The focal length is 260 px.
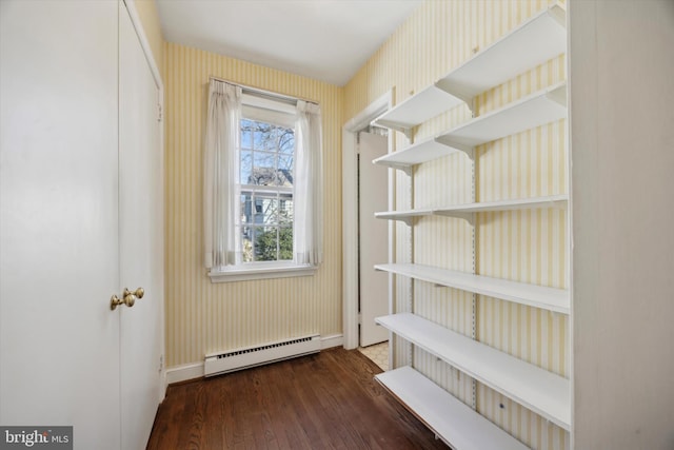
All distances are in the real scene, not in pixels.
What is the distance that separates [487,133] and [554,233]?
533mm

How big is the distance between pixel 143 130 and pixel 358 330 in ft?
8.16

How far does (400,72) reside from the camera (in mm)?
1966

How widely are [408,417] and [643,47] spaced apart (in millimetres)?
2056

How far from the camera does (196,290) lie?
7.07ft

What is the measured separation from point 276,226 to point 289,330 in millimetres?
1019

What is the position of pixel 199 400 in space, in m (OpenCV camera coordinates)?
(-0.99, 1.27, 1.86)

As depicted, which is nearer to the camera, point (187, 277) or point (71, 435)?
point (71, 435)

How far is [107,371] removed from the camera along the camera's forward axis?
0.92m

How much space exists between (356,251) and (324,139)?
122 centimetres

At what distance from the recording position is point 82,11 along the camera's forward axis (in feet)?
2.55

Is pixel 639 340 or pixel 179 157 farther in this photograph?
pixel 179 157

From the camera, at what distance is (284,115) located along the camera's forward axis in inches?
101

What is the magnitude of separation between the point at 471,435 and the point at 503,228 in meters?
0.99

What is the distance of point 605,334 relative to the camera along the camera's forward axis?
69cm

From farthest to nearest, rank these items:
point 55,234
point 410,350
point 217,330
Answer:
point 217,330
point 410,350
point 55,234

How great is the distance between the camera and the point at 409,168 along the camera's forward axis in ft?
6.00

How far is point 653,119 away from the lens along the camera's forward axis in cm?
75

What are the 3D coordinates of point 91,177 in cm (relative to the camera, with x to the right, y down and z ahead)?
(-79, -15, 83)

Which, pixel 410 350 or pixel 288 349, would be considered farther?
pixel 288 349

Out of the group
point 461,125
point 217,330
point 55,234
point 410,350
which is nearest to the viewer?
point 55,234

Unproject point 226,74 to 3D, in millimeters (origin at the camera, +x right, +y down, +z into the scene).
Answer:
(-973, -1331, 2270)

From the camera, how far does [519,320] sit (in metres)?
1.19
